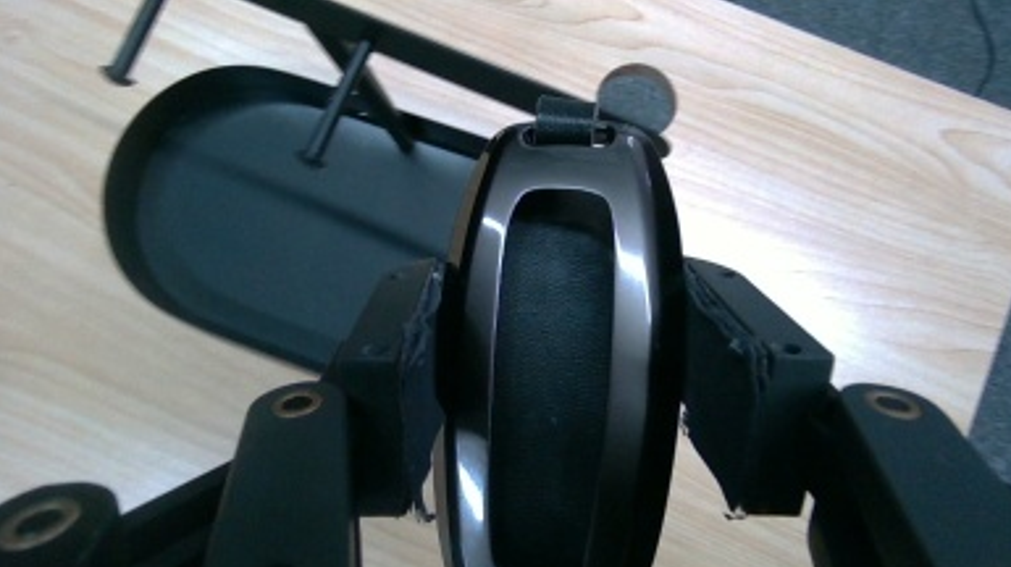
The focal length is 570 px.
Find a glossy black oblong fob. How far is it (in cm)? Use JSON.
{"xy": [558, 381], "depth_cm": 8.5}
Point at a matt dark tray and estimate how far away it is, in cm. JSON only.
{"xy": [258, 237], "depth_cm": 34.6}
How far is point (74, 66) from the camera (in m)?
0.360
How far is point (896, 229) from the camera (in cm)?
33.7
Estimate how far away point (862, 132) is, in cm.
34.4
